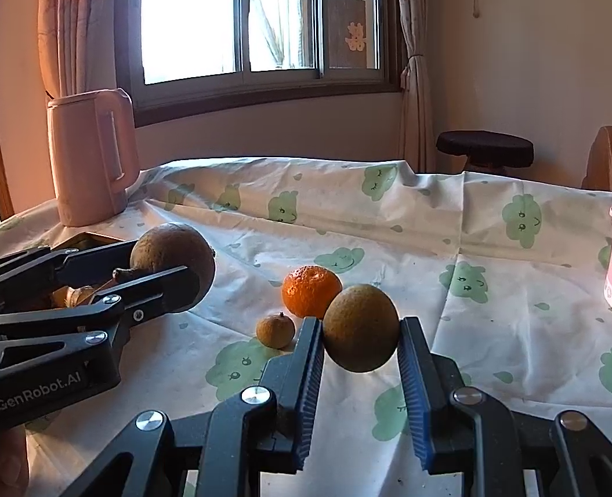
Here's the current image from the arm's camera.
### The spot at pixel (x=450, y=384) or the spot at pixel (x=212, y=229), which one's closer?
Pretty sure it's the spot at pixel (x=450, y=384).

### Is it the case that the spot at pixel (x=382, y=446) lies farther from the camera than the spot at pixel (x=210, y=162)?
no

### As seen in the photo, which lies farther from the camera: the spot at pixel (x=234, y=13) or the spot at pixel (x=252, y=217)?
The spot at pixel (x=234, y=13) is the farther one.

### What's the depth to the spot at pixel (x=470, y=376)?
That's 192 millimeters.

